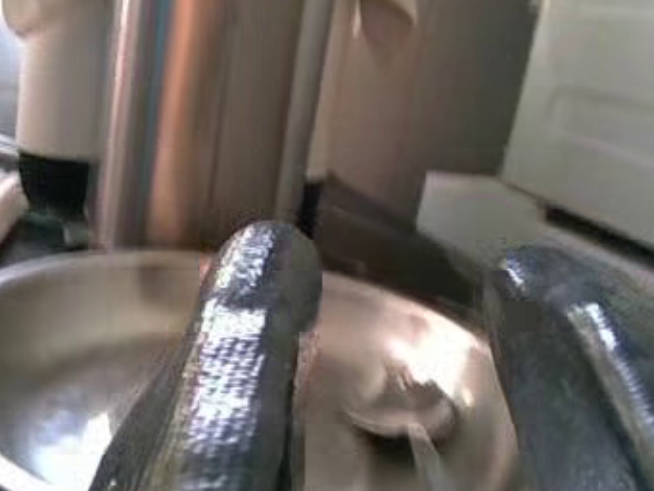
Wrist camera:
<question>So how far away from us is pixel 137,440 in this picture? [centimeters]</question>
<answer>about 6.1 centimeters</answer>
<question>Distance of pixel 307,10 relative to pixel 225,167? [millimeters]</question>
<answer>about 89 millimeters</answer>
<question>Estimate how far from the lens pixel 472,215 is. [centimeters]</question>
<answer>about 58.5 centimeters</answer>
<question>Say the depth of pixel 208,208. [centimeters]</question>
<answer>about 39.6 centimeters</answer>
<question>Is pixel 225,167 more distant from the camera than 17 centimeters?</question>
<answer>yes</answer>
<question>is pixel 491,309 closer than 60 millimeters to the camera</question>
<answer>no</answer>
